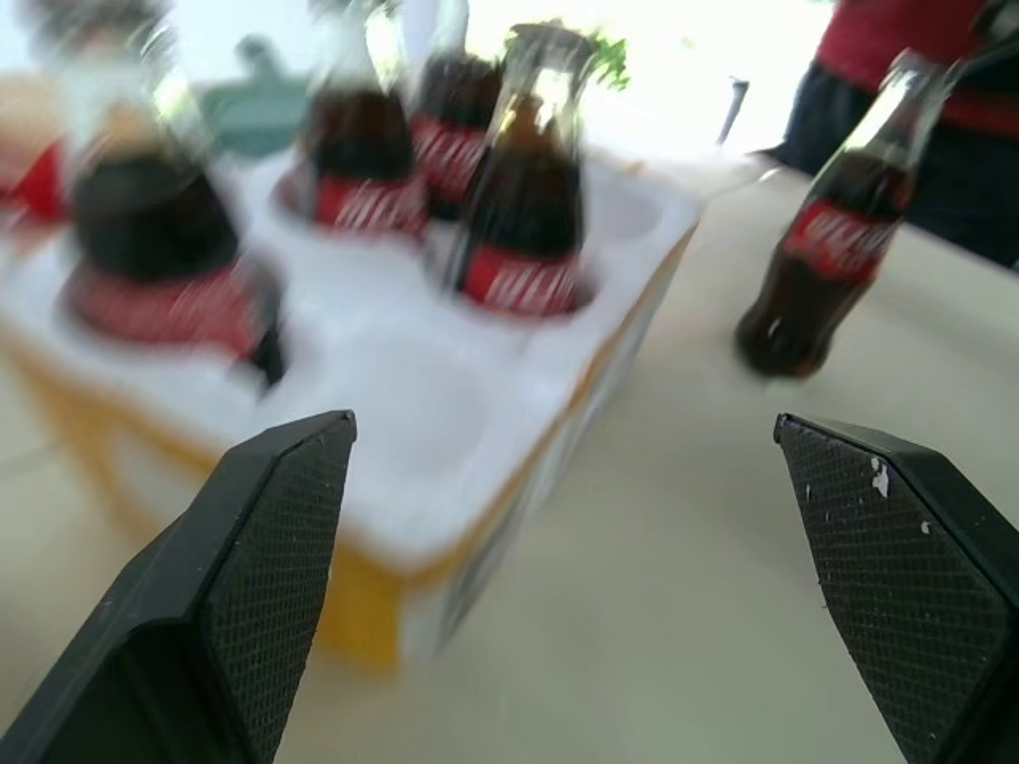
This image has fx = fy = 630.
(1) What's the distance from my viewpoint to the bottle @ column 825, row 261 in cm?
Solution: approx. 33.4 cm
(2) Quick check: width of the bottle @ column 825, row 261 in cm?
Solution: approx. 4.8 cm
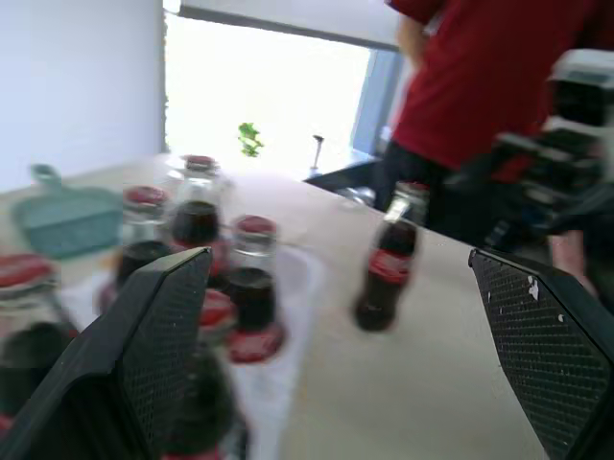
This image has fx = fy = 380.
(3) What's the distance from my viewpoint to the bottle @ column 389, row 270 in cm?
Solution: approx. 40.3 cm
